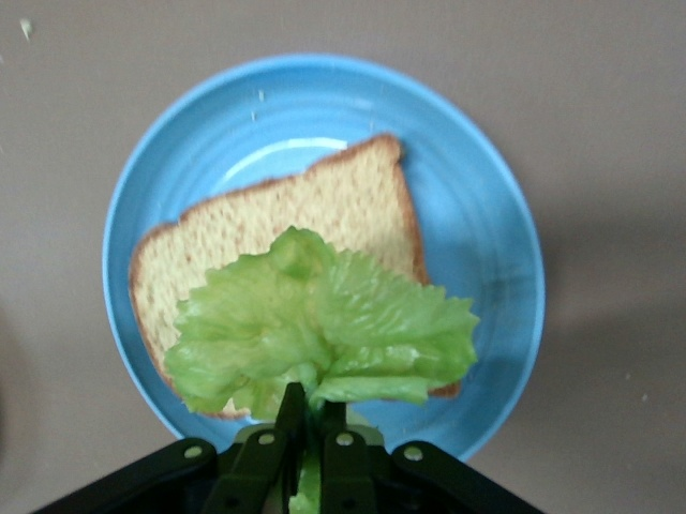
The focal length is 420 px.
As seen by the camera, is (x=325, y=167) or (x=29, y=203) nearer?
(x=325, y=167)

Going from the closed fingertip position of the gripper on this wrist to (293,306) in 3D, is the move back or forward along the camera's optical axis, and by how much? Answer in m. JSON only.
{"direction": "back", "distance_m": 0.019}

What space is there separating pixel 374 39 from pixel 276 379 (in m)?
0.15

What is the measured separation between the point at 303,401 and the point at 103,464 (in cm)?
18.8

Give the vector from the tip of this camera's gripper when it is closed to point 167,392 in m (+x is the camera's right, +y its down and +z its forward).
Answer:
(-0.079, 0.008, 0.044)

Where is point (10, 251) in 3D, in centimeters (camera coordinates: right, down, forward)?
(-19.6, -0.4, 24.0)

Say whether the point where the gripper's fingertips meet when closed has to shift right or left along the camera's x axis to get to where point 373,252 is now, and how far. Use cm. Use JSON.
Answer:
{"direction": "right", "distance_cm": 2.3}

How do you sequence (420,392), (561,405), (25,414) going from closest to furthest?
(420,392) < (561,405) < (25,414)

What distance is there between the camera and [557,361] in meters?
0.19

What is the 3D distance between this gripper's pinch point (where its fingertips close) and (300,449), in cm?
3.1

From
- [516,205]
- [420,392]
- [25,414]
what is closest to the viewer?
[420,392]

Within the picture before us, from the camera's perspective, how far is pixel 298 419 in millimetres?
134

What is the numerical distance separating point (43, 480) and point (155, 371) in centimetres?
14.3

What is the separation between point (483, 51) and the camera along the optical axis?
0.564ft

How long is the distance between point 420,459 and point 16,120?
265 millimetres

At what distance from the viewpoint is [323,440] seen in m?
0.13

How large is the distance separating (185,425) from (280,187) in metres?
0.13

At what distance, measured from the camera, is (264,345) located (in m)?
0.14

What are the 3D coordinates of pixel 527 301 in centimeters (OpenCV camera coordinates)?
(7.3, 1.7, 16.6)

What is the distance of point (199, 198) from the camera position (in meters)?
0.20

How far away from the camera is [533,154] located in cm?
17.5

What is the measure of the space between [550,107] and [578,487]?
17.5cm

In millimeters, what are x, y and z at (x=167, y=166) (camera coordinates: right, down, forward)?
(-82, -43, 190)

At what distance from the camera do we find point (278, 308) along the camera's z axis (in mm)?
145

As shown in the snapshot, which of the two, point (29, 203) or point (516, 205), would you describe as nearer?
point (516, 205)

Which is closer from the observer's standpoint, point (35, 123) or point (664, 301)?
point (664, 301)

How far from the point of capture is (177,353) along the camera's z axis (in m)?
0.15
